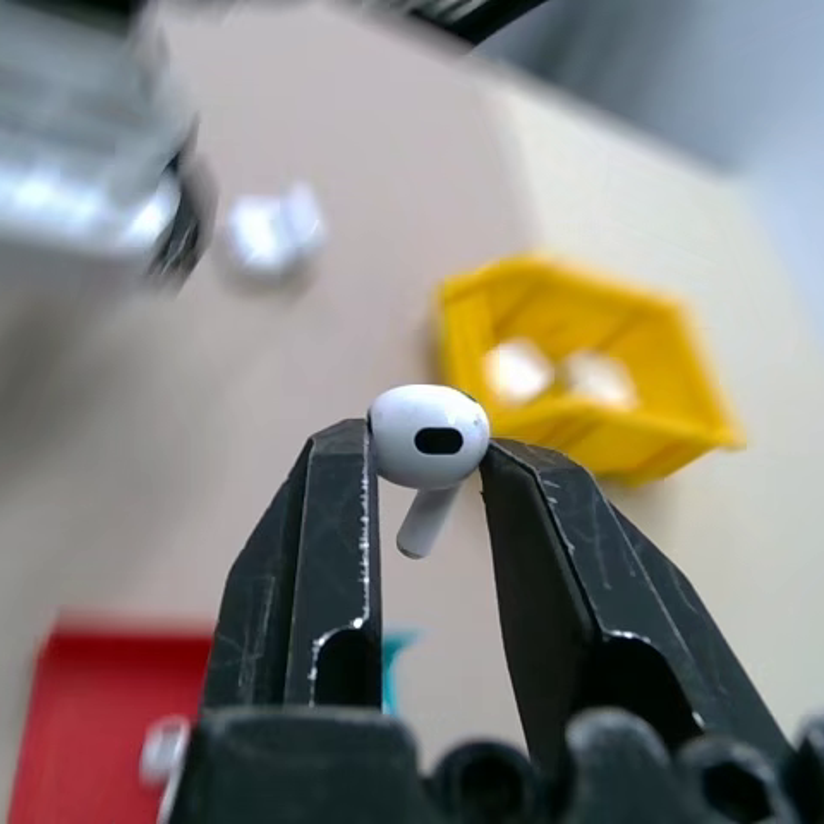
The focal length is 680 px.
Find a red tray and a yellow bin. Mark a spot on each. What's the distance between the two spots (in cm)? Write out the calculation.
Red tray: at (109, 678), depth: about 24.9 cm
Yellow bin: at (570, 309), depth: about 44.2 cm
Difference in the image plane: about 27.8 cm
Depth difference = 44.2 - 24.9 = 19.3 cm
Straight-line distance = sqrt(difference in the image plane^2 + depth difference^2) = sqrt(27.8^2 + 19.3^2) = 33.8 cm
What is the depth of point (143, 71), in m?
0.133
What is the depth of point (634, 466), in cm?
41.3
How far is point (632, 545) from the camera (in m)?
0.068
